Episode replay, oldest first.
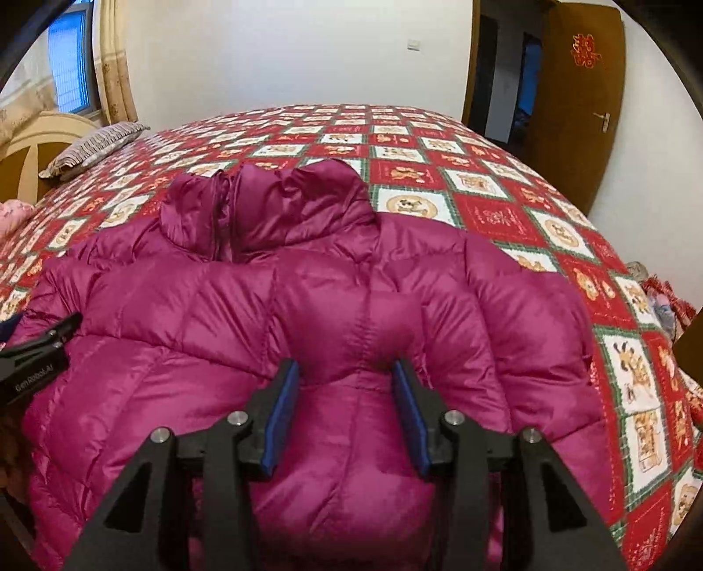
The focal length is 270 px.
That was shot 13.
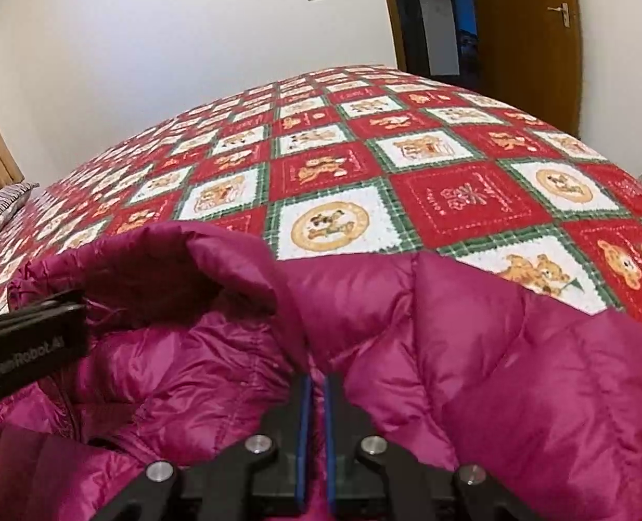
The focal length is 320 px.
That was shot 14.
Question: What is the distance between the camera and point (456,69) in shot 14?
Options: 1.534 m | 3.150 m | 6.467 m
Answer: 3.150 m

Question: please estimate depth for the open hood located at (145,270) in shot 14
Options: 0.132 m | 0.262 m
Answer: 0.132 m

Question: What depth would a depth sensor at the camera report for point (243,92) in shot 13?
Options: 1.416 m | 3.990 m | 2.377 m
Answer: 1.416 m

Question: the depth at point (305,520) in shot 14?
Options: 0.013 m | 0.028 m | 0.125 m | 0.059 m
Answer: 0.059 m

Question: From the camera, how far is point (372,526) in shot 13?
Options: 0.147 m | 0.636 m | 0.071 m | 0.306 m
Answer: 0.071 m

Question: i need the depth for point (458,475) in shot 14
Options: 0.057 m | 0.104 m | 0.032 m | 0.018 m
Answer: 0.057 m

